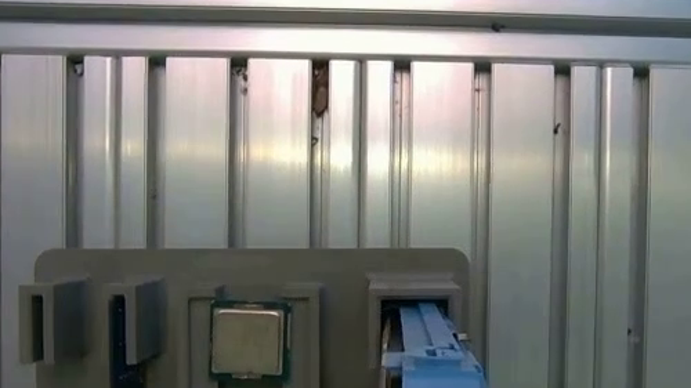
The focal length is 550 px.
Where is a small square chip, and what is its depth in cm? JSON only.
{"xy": [248, 341], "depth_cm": 24.7}
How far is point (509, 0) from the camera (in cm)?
26.7
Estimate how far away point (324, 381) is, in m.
0.26
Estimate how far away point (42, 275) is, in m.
0.26
